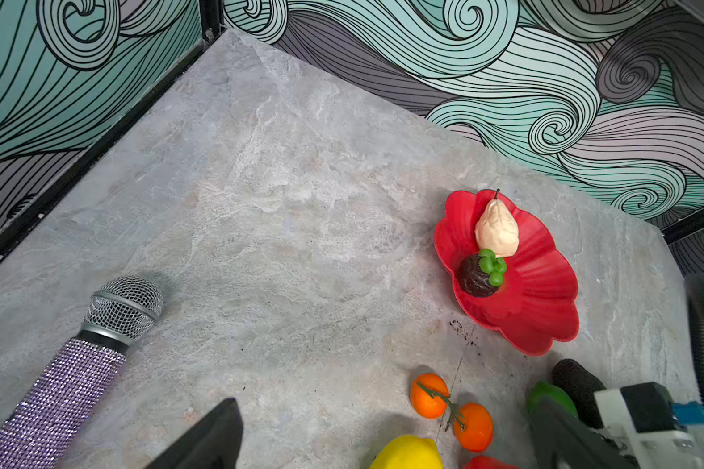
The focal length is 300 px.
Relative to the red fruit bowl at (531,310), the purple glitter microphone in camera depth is closer.
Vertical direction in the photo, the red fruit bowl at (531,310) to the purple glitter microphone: down.
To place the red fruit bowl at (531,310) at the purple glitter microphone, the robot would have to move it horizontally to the left in the image.
